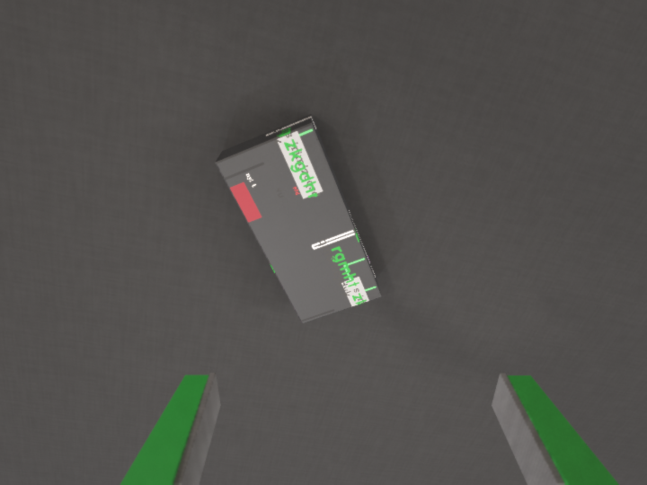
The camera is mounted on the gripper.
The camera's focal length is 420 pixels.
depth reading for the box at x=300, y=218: 0.206m
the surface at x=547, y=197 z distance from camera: 0.228m
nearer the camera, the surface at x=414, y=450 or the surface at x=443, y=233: the surface at x=443, y=233
